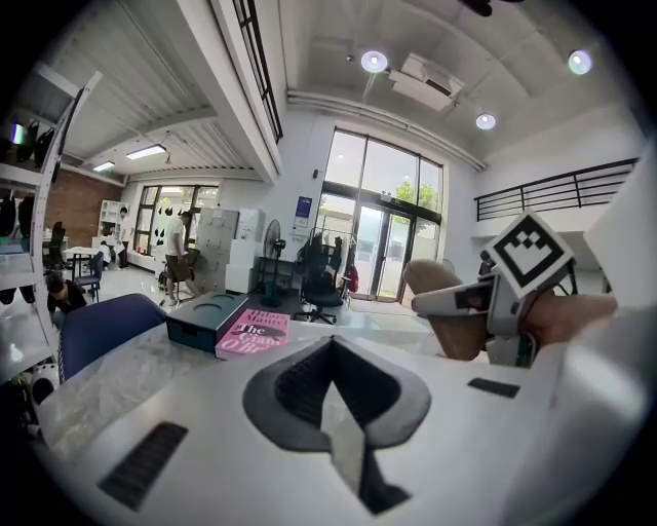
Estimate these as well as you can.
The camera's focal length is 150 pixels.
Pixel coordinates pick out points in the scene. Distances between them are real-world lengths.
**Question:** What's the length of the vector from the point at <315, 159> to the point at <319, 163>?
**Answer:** 0.14 m.

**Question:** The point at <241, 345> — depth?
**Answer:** 0.31 m.

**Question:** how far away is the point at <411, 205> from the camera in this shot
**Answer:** 3.61 m.

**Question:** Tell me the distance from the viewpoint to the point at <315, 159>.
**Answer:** 3.10 m.

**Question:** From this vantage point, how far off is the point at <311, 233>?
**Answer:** 3.16 m.

